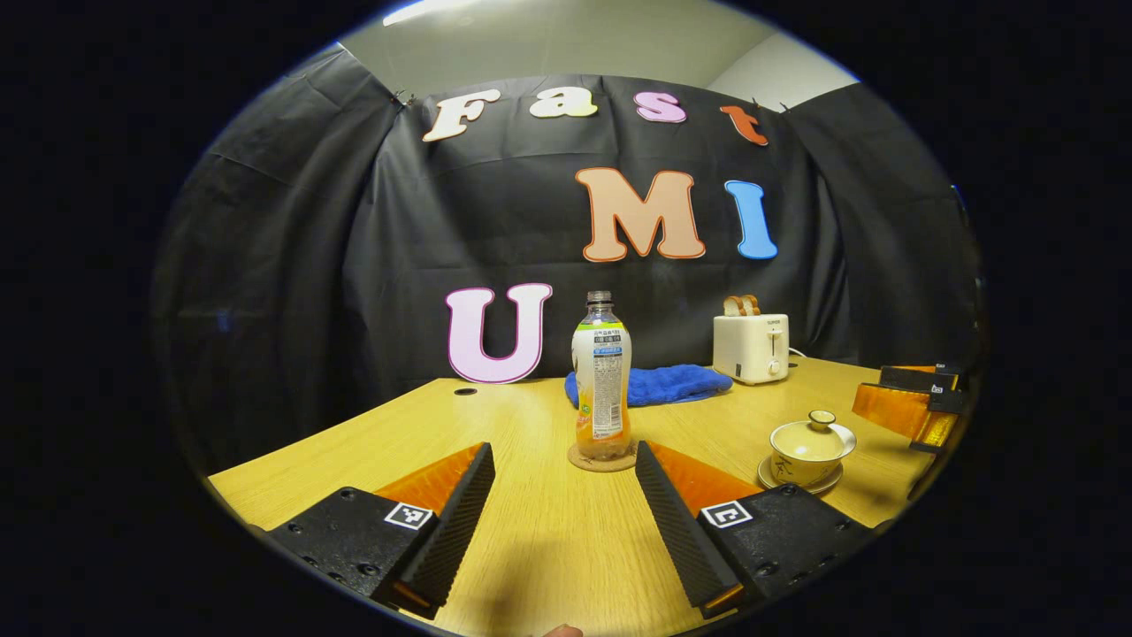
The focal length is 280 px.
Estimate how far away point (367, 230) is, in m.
0.640
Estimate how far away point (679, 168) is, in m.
0.696
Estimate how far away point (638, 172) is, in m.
0.697
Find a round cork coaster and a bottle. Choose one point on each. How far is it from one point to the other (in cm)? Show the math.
Round cork coaster: at (595, 465), depth ≈ 27.1 cm
Bottle: at (603, 346), depth ≈ 26.0 cm
Offset across the image ≈ 15.1 cm
Depth offset = 27.1 - 26.0 = 1.1 cm
Total distance = √(offset across the image² + depth offset²) = √(15.1² + 1.1²) = 15.1 cm
